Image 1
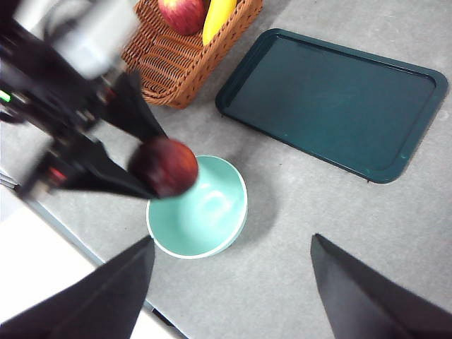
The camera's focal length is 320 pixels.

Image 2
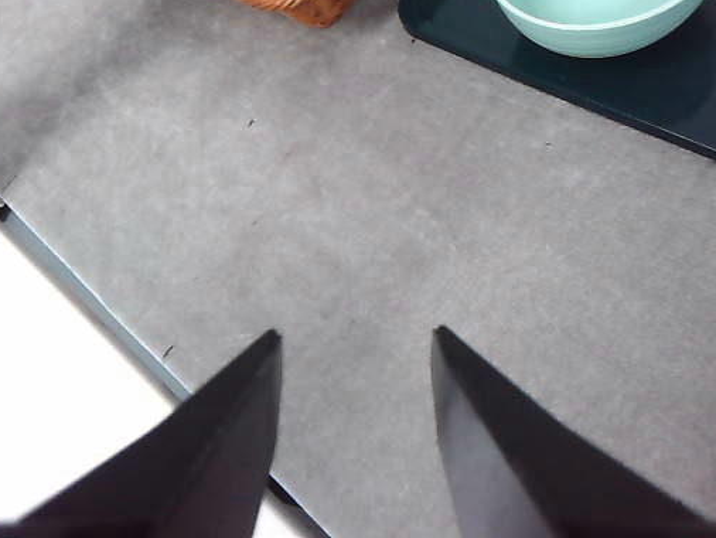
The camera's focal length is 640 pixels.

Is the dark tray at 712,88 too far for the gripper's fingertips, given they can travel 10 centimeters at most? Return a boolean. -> true
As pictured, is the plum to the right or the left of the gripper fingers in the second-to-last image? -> left
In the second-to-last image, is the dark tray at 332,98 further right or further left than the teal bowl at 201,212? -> right
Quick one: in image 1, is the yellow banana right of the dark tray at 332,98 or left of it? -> left
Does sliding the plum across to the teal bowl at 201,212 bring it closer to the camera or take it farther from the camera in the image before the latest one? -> farther
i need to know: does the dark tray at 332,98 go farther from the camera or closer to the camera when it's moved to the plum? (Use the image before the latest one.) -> closer
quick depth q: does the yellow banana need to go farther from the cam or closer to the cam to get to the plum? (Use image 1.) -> closer
